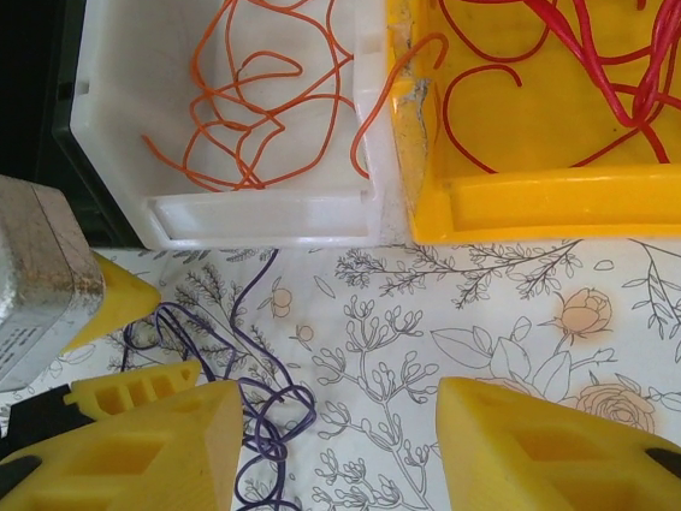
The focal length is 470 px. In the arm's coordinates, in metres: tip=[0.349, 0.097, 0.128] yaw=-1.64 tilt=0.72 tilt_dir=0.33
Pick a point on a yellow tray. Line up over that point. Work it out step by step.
Yellow tray: at (570, 205)
Where the gripper would land: (422, 359)
Error right in the image ≈ 0.058 m
Error up in the image ≈ 0.052 m
Image right, in the arm's axes = (cos(yaw), sin(yaw)) = (cos(-1.64), sin(-1.64)) = (-0.069, -0.998)
Image up, in the arm's axes = (-sin(yaw), cos(yaw)) = (0.998, -0.069)
Move = error right × image right + error up × image up = 0.058 × (-0.069, -0.998) + 0.052 × (0.998, -0.069) = (0.048, -0.061) m
New position = tip + move = (0.349, 0.097) + (0.048, -0.061) = (0.397, 0.036) m
Length of the move = √(0.048² + (-0.061)²) = 0.078 m
Lined up already (within 0.02 m)? 0.078 ≥ 0.02, so no
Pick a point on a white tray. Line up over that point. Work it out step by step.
White tray: at (259, 224)
Where the gripper would land: (422, 359)
Error right in the image ≈ -0.056 m
Error up in the image ≈ 0.055 m
Image right, in the arm's axes = (cos(yaw), sin(yaw)) = (cos(-1.64), sin(-1.64)) = (-0.069, -0.998)
Image up, in the arm's axes = (-sin(yaw), cos(yaw)) = (0.998, -0.069)
Move = error right × image right + error up × image up = -0.056 × (-0.069, -0.998) + 0.055 × (0.998, -0.069) = (0.059, 0.052) m
New position = tip + move = (0.349, 0.097) + (0.059, 0.052) = (0.408, 0.149) m
Length of the move = √(0.059² + 0.052²) = 0.079 m
Lined up already (within 0.02 m)? 0.079 ≥ 0.02, so no
